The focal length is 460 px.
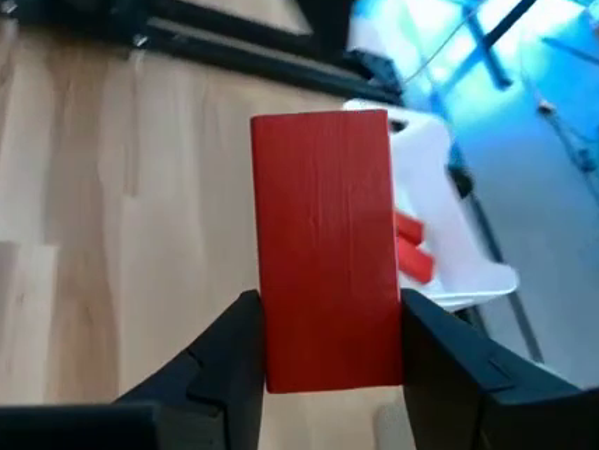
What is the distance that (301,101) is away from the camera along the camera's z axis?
20.76 inches

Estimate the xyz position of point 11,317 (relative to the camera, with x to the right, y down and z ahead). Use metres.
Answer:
(-0.184, 0.059, 0.280)

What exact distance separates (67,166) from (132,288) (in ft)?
0.373

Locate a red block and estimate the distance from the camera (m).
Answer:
[326, 253], 0.101 m

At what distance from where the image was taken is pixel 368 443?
0.352m

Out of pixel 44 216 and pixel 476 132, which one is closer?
pixel 44 216

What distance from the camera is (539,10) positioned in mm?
3779

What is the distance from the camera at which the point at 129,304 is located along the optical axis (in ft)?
1.048

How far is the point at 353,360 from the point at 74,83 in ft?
1.288

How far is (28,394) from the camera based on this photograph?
26.4 cm

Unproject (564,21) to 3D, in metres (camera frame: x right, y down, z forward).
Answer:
(2.257, -1.730, 3.926)

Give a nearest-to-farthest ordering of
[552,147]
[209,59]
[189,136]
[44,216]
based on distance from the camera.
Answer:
[44,216] < [189,136] < [209,59] < [552,147]

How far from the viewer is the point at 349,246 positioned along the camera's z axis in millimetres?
101

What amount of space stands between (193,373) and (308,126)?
60 mm

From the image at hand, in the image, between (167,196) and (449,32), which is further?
(449,32)

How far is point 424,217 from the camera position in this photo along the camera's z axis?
496 mm

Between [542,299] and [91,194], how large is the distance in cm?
216.9

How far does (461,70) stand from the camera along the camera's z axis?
2.853m
